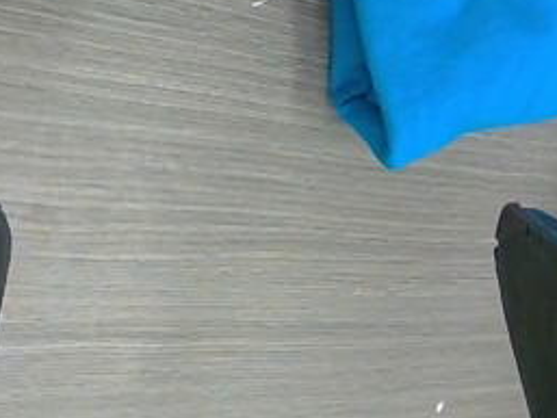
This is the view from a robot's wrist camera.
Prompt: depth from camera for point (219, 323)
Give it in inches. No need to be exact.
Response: 14

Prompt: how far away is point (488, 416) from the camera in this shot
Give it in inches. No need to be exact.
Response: 19

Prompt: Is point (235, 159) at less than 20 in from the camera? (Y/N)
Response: Y

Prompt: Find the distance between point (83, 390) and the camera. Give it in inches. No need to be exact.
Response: 13

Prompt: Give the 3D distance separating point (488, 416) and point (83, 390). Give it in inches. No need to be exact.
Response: 9

